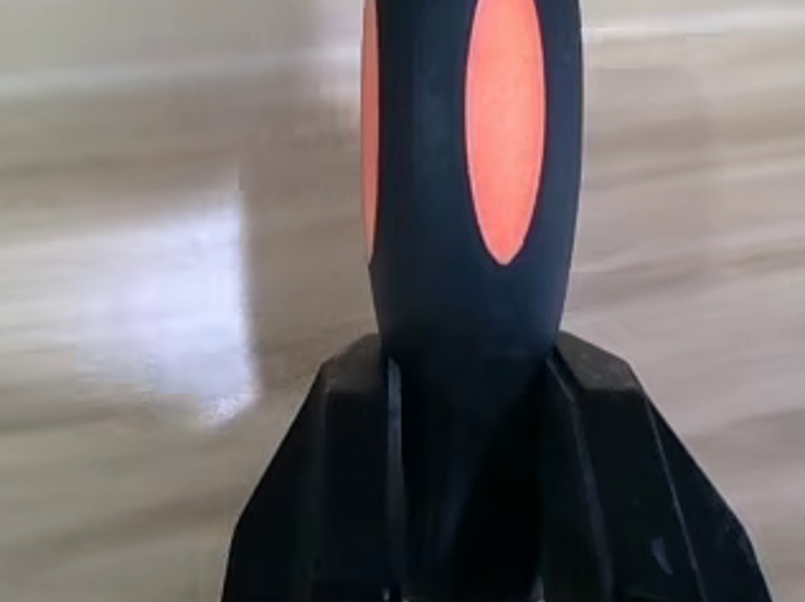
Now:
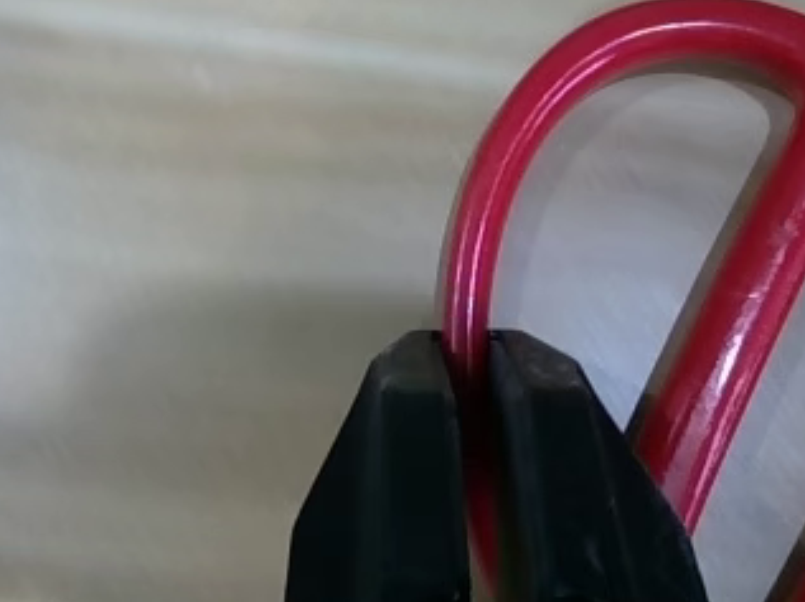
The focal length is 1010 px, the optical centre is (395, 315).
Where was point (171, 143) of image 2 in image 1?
out of view
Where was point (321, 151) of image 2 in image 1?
out of view
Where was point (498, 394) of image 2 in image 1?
on the gripper
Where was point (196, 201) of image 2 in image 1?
out of view
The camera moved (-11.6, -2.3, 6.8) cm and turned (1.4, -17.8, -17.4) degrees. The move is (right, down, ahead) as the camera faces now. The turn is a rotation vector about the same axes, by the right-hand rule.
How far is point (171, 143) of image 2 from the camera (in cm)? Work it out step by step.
Match in image 1: out of view, so can't triangulate
Depth by eye ≈ 12.7 cm
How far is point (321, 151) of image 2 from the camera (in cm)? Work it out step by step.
Match in image 1: out of view, so can't triangulate
Depth by eye ≈ 12.6 cm
